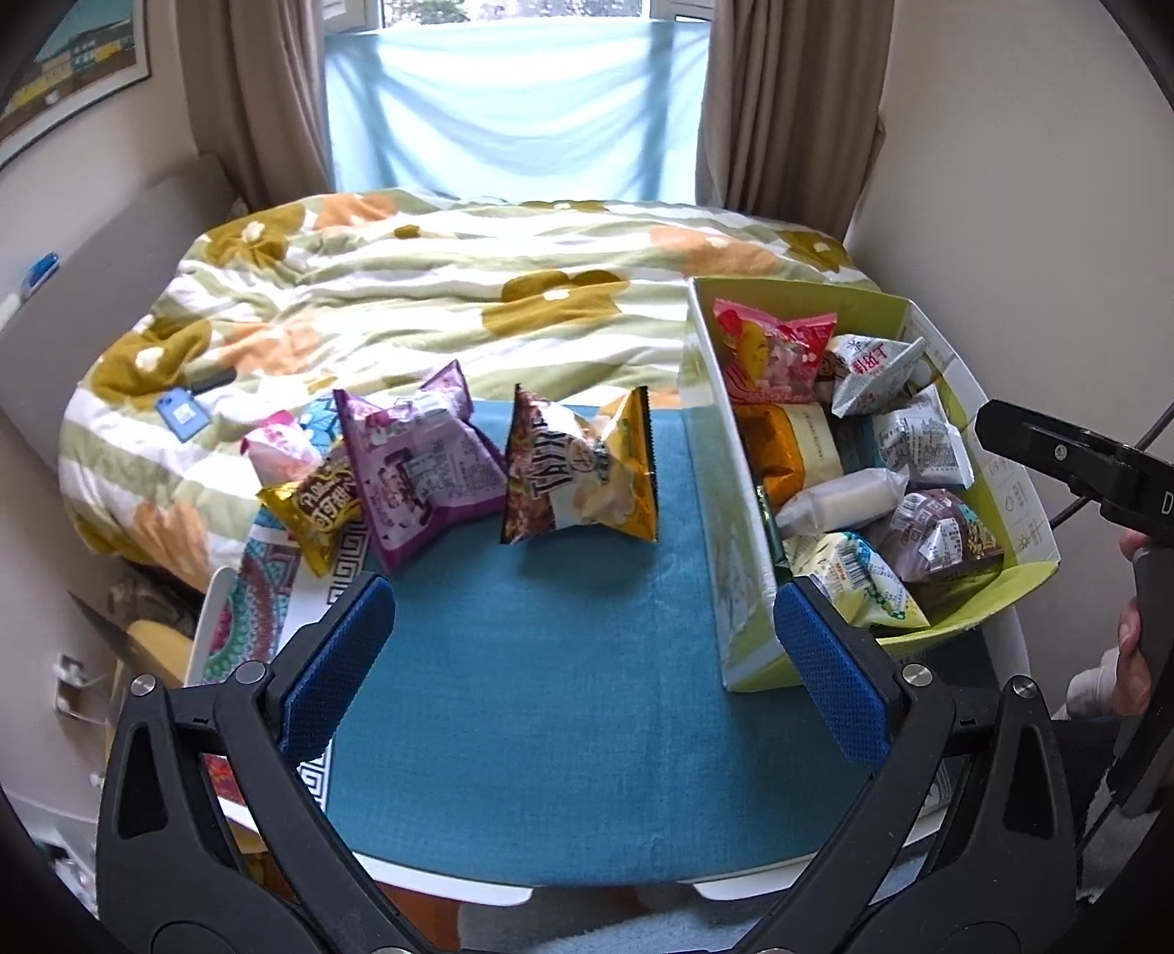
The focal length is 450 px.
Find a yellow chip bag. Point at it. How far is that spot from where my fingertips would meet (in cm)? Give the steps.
Where the fingertips would meet: pixel (588, 569), depth: about 13.1 cm
Yellow chip bag: pixel (577, 472), depth: about 30.8 cm
Forward = object depth - fingertip depth = 30.8 - 13.1 = 17.7 cm
Right of the fingertips: about -0.8 cm
Down from the fingertips: about -2.0 cm
Straight-line distance = sqrt(forward^2 + right^2 + down^2) = sqrt(17.7^2 + (-0.8)^2 + (-2.0)^2) = 17.8 cm
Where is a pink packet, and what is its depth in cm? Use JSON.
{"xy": [772, 365], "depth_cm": 33.1}
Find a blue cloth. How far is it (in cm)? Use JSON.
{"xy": [548, 107], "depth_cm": 109.0}
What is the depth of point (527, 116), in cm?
110.8
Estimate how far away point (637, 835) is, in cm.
19.9
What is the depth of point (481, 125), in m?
1.12
